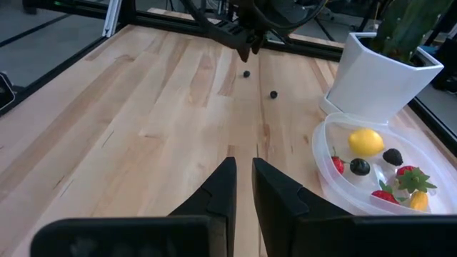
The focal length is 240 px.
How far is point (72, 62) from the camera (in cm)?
45.3
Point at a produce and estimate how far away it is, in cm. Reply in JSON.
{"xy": [390, 155], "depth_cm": 35.7}
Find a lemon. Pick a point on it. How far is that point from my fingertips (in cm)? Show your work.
Where the fingertips would meet: pixel (249, 168), depth ≈ 10.9 cm
Lemon: pixel (365, 139), depth ≈ 35.2 cm
Forward = object depth − fingertip depth = 35.2 − 10.9 = 24.3 cm
Right of the fingertips ≈ 20.0 cm
Down from the fingertips ≈ -0.2 cm
Straight-line distance = √(forward² + right² + down²) = √(24.3² + 20.0² + (-0.2)²) = 31.5 cm
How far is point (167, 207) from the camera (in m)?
0.259
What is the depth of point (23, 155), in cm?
27.9
